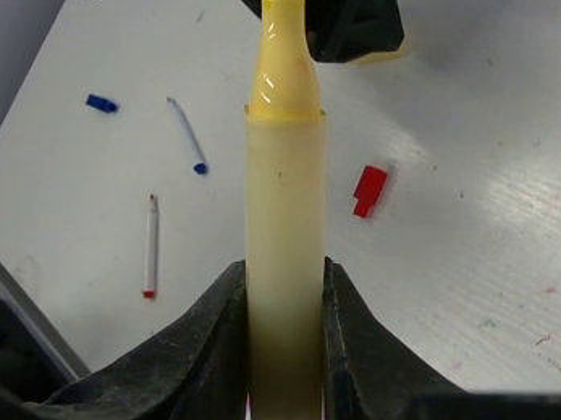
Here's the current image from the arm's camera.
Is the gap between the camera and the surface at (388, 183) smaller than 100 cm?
Yes.
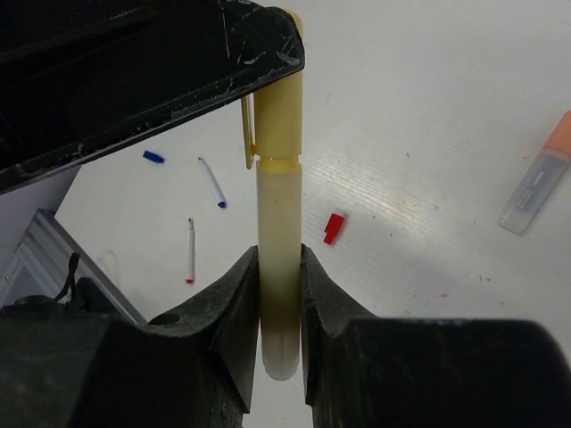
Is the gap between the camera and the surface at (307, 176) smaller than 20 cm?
No.
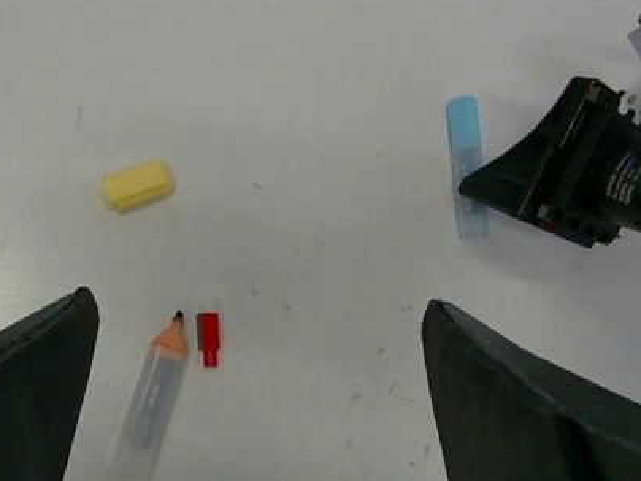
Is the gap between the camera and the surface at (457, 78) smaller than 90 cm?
Yes.
